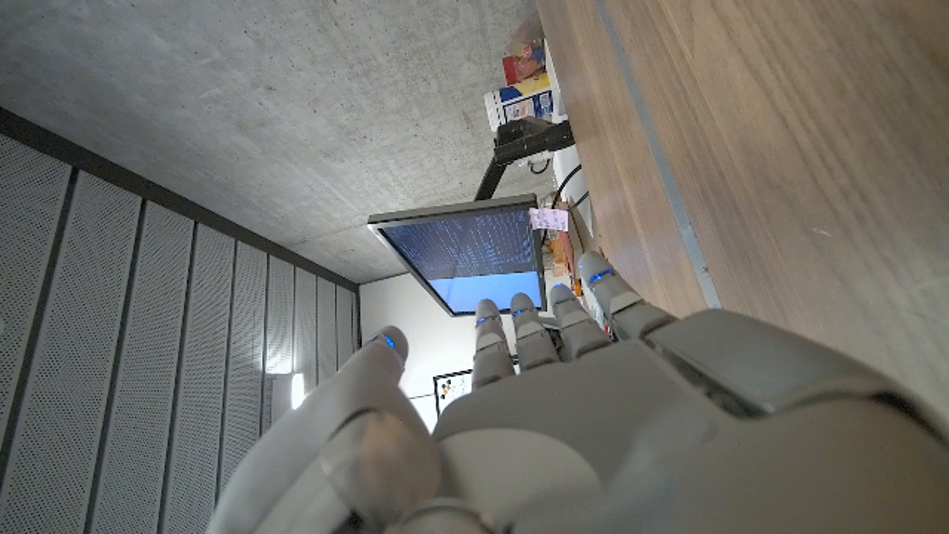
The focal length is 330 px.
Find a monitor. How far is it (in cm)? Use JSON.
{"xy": [467, 252], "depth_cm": 81.5}
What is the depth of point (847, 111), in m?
0.112
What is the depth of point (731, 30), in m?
0.158
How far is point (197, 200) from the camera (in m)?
1.501
